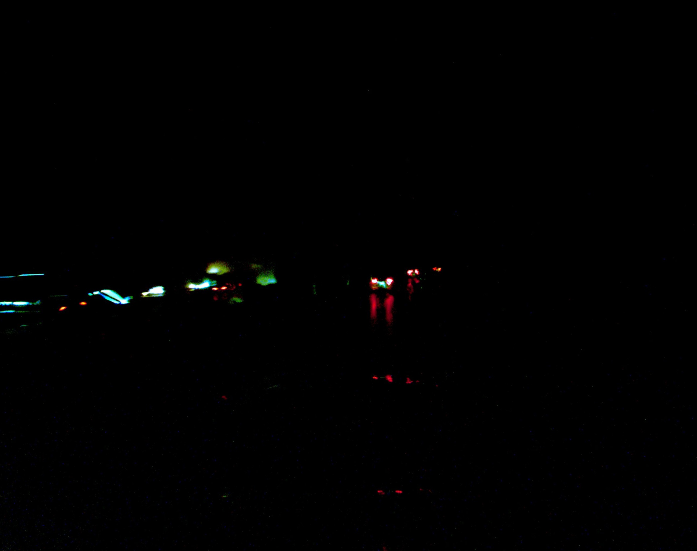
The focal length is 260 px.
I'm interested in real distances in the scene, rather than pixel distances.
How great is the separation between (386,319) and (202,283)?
703 cm

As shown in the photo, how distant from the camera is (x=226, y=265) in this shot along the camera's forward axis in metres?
10.2

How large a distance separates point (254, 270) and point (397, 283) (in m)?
11.6

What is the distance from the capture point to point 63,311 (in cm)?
1410

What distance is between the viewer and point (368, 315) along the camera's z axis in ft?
31.9

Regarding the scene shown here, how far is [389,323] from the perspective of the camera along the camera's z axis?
820cm

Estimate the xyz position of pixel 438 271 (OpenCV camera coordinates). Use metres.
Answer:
(19.56, -0.65, 59.87)

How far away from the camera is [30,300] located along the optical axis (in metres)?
25.5

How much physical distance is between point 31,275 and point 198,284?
1210 inches

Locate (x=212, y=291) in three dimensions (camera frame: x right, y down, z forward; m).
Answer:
(-20.30, 2.48, 37.63)

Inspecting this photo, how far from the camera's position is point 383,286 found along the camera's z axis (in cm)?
1946

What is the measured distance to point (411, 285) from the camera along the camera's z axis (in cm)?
4404

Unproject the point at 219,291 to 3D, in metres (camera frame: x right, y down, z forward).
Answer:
(-19.49, 2.46, 37.84)

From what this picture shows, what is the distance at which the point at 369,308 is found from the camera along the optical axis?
11426mm

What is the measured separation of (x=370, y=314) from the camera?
973 cm
